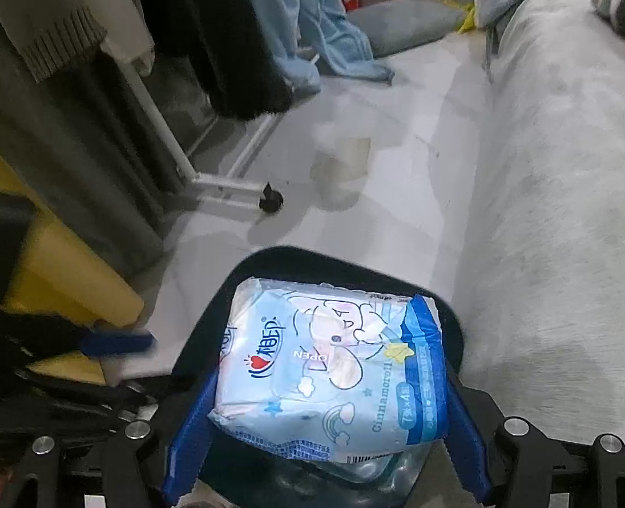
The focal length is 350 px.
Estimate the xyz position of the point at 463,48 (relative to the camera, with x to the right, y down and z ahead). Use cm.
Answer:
(50.7, -70.9, 96.8)

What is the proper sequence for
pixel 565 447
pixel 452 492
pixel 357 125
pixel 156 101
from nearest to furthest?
1. pixel 565 447
2. pixel 452 492
3. pixel 156 101
4. pixel 357 125

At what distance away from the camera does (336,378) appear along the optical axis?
0.305 ft

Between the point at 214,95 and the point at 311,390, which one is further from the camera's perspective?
the point at 214,95

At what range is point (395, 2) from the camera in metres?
1.044

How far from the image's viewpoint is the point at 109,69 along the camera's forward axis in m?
0.511

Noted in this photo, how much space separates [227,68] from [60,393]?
15.32 inches

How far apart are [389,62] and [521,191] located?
0.961 m

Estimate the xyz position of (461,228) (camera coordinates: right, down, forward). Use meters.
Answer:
(0.281, -0.050, 0.621)

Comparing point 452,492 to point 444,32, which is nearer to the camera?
point 452,492

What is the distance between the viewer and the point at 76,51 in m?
0.239

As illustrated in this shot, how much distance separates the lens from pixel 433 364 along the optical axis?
0.315ft

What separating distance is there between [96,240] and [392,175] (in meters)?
0.621

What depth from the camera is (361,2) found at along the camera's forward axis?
1167 mm

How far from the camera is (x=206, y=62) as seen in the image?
0.383m

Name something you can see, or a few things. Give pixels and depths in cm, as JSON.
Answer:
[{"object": "grey bed", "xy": [583, 223], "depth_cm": 13.6}, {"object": "light blue tissue pack", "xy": [327, 367], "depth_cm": 9.6}, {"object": "white clothes rack", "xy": [218, 179], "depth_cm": 72.5}]

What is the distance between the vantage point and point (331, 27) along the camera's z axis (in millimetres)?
941

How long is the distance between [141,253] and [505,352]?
710 mm
